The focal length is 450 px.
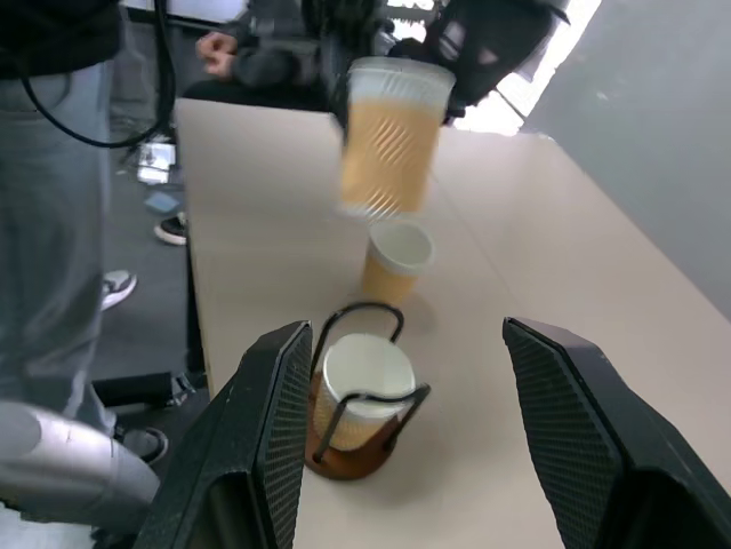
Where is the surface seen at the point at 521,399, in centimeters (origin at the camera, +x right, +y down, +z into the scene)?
(3.5, 2.8, 9.8)

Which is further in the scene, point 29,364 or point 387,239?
point 29,364

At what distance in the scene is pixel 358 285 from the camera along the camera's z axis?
0.537 metres

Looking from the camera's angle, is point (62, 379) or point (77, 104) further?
point (62, 379)

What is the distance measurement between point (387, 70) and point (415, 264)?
258mm

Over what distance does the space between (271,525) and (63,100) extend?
0.676m

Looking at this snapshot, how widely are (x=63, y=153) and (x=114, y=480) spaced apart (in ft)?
1.440

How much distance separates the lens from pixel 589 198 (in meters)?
0.889

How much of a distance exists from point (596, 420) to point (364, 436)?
32.3 cm

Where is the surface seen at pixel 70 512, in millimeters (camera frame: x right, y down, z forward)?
(-326, 270, 500)

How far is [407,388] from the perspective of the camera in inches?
13.96

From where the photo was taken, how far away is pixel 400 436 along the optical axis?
416mm

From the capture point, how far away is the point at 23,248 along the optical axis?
0.665 metres

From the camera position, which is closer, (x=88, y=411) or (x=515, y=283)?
(x=515, y=283)

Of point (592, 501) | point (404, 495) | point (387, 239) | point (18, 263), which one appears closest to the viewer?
point (592, 501)

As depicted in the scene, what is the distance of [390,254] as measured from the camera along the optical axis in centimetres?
51.2

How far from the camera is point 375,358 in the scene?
36.4 centimetres

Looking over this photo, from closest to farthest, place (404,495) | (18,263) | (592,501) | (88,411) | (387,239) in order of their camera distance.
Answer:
(592,501) → (404,495) → (387,239) → (18,263) → (88,411)

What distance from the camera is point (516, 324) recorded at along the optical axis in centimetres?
10.1

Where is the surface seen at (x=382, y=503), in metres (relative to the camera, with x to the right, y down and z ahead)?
(0.018, 0.193, 0.374)

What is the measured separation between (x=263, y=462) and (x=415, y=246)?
447mm

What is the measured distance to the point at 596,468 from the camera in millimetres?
66
